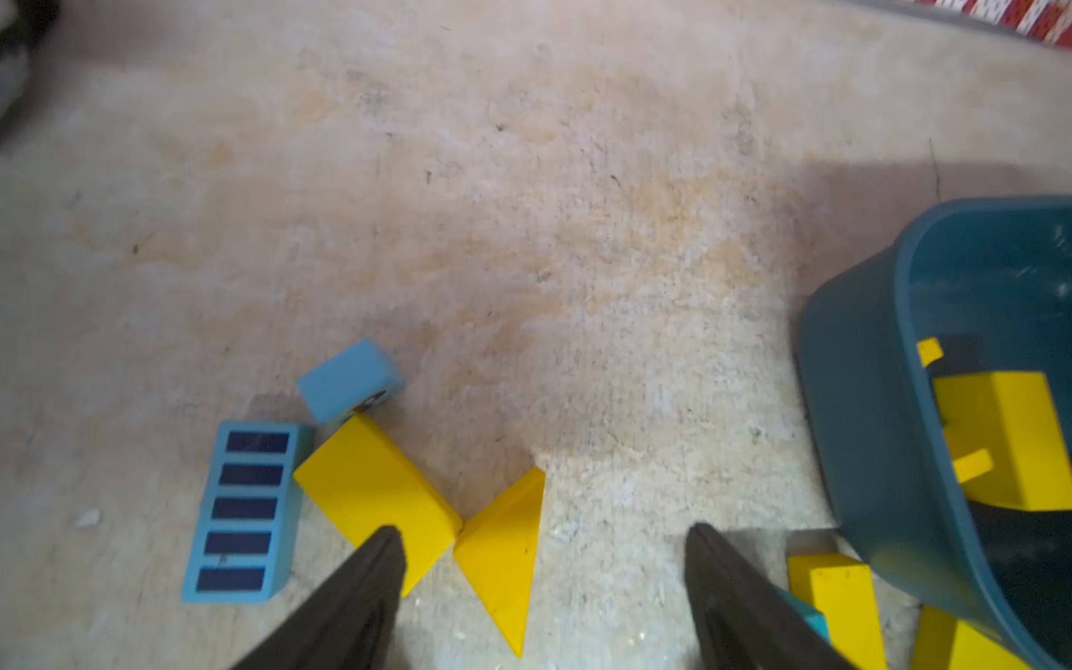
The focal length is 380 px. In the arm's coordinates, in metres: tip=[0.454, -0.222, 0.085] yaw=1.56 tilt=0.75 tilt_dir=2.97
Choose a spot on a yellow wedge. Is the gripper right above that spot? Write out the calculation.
Yellow wedge: at (501, 556)
Going straight down, the gripper lands at: (522, 511)
Error right in the image ≈ -0.008 m
Error up in the image ≈ -0.014 m
Image right, in the arm's axes = (cos(yaw), sin(yaw)) = (cos(1.56), sin(1.56)) = (0.011, 1.000)
Image up, in the arm's axes = (-sin(yaw), cos(yaw)) = (-1.000, 0.011)
Move = error right * image right + error up * image up = -0.008 * (0.011, 1.000) + (-0.014) * (-1.000, 0.011) = (0.014, -0.008) m
New position = tip + move = (0.454, -0.222) + (0.014, -0.008) = (0.468, -0.230) m
Distance to move = sqrt(0.014^2 + (-0.008)^2) = 0.016 m
Lined up (within 0.02 m)? 0.016 < 0.02, so yes
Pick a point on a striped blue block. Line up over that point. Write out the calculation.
Striped blue block: at (244, 510)
Going straight down, the gripper lands at: (522, 511)
Error right in the image ≈ -0.101 m
Error up in the image ≈ 0.001 m
Image right, in the arm's axes = (cos(yaw), sin(yaw)) = (cos(1.56), sin(1.56)) = (0.011, 1.000)
Image up, in the arm's axes = (-sin(yaw), cos(yaw)) = (-1.000, 0.011)
Move = error right * image right + error up * image up = -0.101 * (0.011, 1.000) + 0.001 * (-1.000, 0.011) = (-0.002, -0.101) m
New position = tip + move = (0.454, -0.222) + (-0.002, -0.101) = (0.452, -0.323) m
Distance to move = sqrt((-0.002)^2 + (-0.101)^2) = 0.101 m
Already lined up (within 0.02 m)? 0.101 >= 0.02, so no
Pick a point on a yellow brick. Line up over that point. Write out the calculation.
Yellow brick: at (371, 492)
Going straight down, the gripper lands at: (522, 511)
Error right in the image ≈ -0.057 m
Error up in the image ≈ 0.005 m
Image right, in the arm's axes = (cos(yaw), sin(yaw)) = (cos(1.56), sin(1.56)) = (0.011, 1.000)
Image up, in the arm's axes = (-sin(yaw), cos(yaw)) = (-1.000, 0.011)
Move = error right * image right + error up * image up = -0.057 * (0.011, 1.000) + 0.005 * (-1.000, 0.011) = (-0.006, -0.057) m
New position = tip + move = (0.454, -0.222) + (-0.006, -0.057) = (0.448, -0.279) m
Distance to move = sqrt((-0.006)^2 + (-0.057)^2) = 0.057 m
Already lined up (within 0.02 m)? 0.057 >= 0.02, so no
